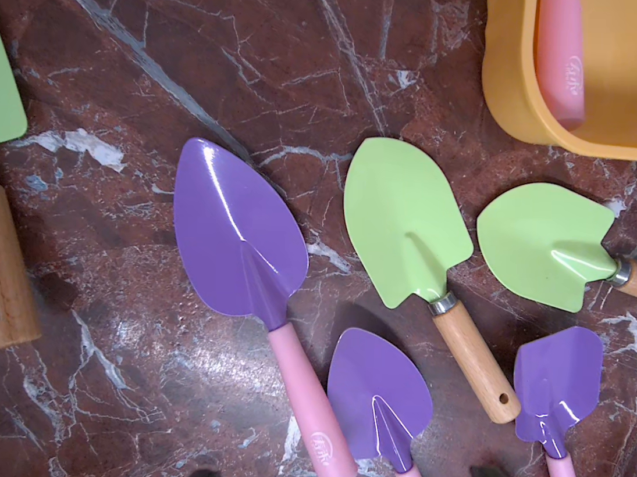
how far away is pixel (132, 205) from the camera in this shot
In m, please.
0.238
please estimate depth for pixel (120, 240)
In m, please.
0.240
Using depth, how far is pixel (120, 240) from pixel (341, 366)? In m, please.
0.152
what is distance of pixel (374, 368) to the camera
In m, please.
0.253
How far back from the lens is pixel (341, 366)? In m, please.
0.248
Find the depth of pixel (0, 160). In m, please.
0.229
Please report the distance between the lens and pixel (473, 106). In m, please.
0.249
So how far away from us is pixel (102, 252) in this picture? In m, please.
0.240
